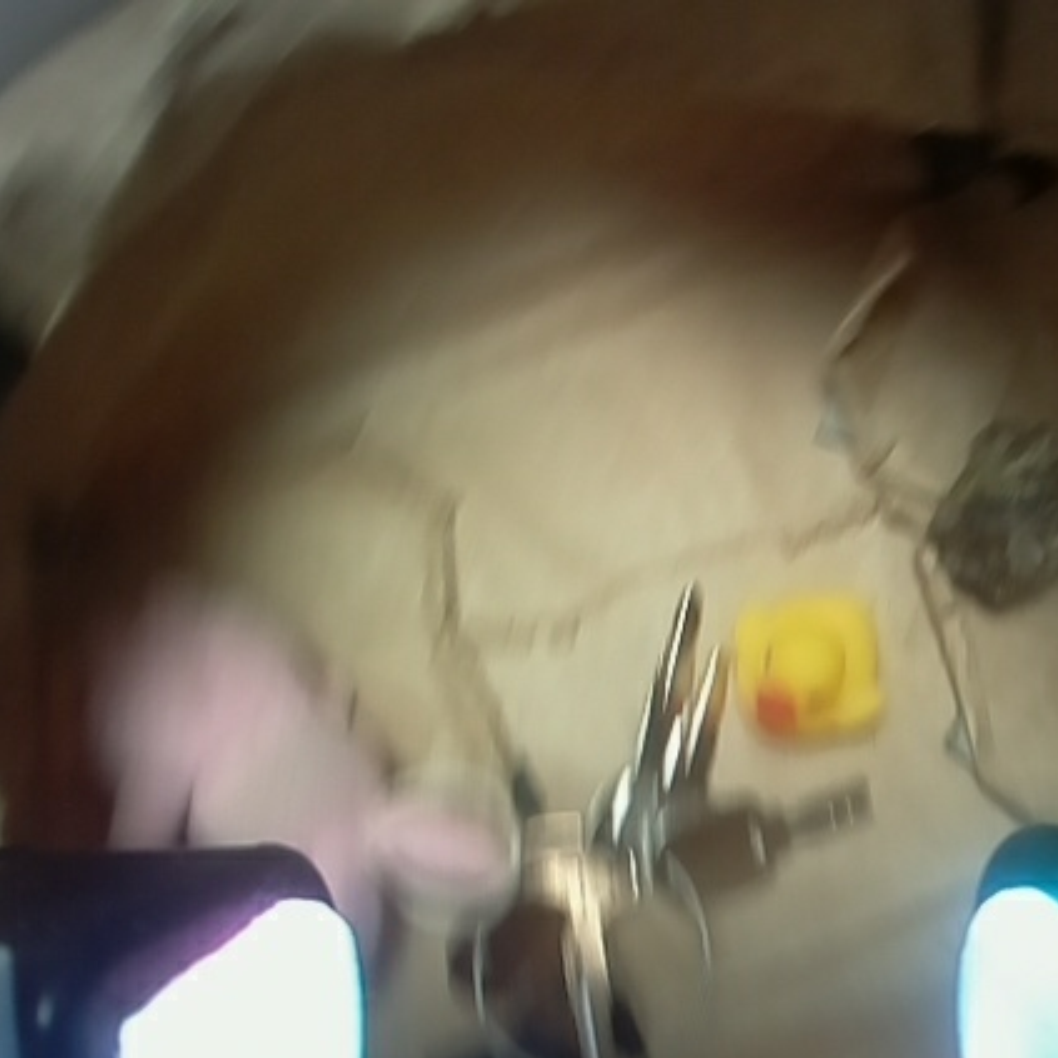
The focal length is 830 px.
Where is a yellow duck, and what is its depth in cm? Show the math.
Location: (811, 666)
Edges: (797, 593), (817, 742)
Size in the image = sqrt((817 - 797)^2 + (742 - 593)^2) = 150 px
Real size: about 3.3 cm
Distance = focal length * real size / size in the image = 830 * 3.3 / 150 = 18.3 cm
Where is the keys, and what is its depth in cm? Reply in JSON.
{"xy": [656, 799], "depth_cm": 18.6}
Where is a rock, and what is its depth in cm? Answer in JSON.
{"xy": [1019, 511], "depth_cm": 16.8}
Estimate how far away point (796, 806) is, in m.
0.184
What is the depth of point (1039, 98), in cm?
12.5
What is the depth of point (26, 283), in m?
0.117
